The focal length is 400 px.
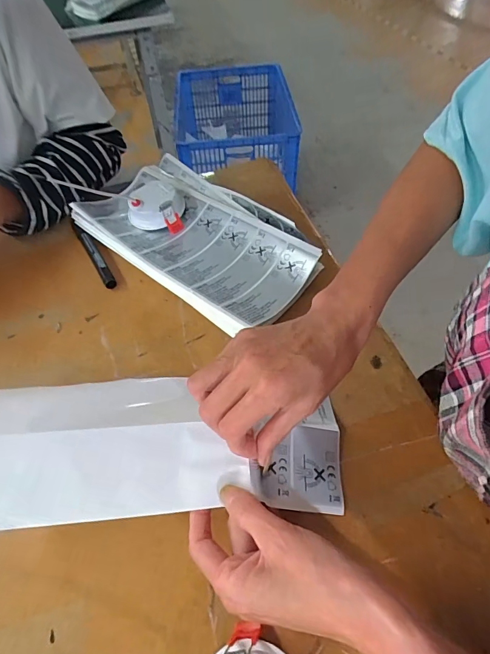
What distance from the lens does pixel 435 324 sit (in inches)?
49.87

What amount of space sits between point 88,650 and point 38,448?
5.41 inches

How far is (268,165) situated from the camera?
0.612m

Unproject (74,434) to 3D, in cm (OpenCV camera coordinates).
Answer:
(-13.1, 8.2, 30.2)

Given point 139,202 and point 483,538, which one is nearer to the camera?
point 483,538

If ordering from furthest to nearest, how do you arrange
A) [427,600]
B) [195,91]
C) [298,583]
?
[195,91]
[427,600]
[298,583]

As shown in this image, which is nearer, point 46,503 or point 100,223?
point 46,503

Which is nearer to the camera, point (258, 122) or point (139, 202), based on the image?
point (139, 202)

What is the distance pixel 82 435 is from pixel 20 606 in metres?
0.121

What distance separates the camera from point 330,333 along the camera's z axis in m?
0.281

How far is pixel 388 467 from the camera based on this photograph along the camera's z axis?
323mm

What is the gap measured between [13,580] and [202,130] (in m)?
2.276

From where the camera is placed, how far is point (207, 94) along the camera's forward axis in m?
2.054

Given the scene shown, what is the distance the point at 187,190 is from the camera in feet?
1.713

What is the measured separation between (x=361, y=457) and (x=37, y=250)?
1.485ft

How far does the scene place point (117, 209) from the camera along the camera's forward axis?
514 mm

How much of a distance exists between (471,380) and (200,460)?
191mm

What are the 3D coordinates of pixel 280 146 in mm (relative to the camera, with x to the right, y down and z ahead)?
(139, -708, 1551)

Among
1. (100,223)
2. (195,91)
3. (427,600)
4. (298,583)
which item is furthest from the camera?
(195,91)

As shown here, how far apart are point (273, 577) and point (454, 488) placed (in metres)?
0.169

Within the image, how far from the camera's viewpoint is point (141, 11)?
1.105 meters

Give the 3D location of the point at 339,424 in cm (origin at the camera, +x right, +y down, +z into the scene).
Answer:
(8.4, 8.7, 35.0)

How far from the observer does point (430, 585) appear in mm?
271
